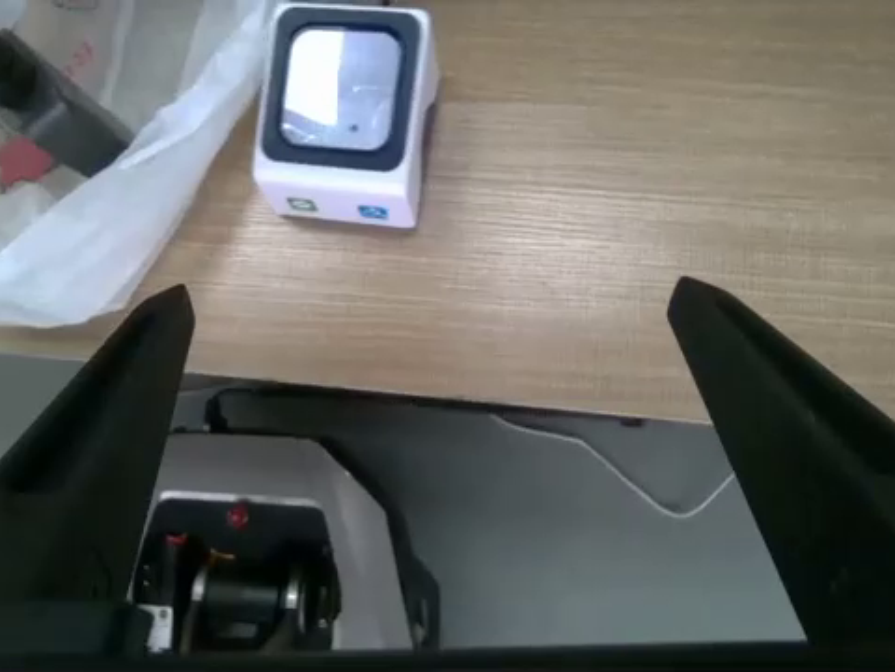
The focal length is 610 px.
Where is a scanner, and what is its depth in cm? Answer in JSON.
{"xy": [342, 114], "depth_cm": 33.7}
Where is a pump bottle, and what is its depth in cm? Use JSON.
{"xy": [23, 84], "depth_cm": 33.3}
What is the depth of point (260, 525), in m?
0.813
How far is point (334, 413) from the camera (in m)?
1.105
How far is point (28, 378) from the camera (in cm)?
119.8
